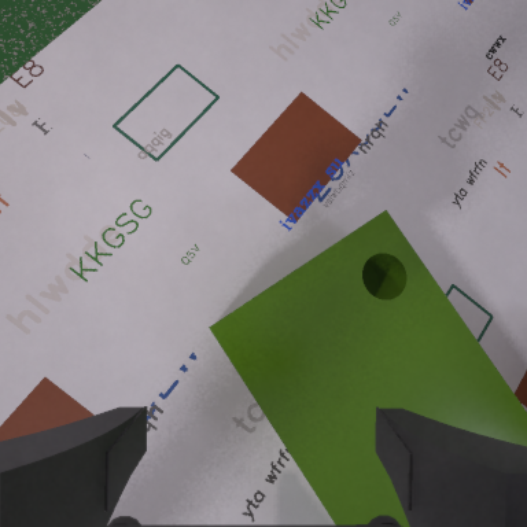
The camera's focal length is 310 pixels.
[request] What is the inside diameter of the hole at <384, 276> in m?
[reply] About 0.03 metres.
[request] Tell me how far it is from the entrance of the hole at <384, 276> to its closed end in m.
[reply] About 0.04 metres.
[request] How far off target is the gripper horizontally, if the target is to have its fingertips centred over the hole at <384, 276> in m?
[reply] About 0.10 metres.
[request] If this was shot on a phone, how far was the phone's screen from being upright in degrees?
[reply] About 79 deg.
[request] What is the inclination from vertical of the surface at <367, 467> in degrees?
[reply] About 90 deg.
